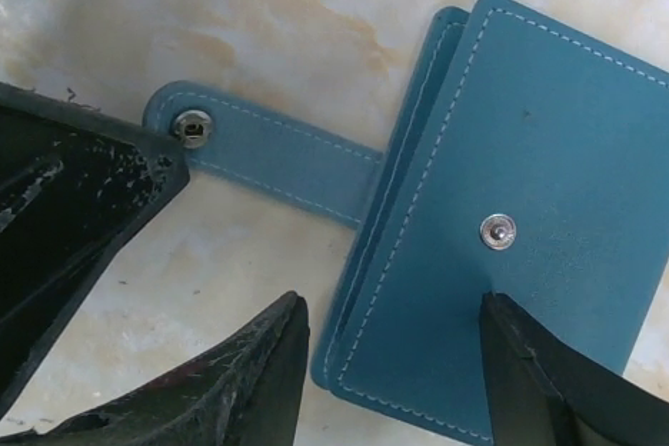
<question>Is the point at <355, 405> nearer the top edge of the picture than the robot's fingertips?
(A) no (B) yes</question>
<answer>A</answer>
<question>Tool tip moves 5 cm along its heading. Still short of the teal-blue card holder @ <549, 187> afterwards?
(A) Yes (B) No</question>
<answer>B</answer>
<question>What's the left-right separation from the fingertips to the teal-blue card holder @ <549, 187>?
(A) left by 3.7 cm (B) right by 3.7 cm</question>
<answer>B</answer>
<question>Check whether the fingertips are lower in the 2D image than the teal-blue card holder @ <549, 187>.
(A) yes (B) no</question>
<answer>A</answer>
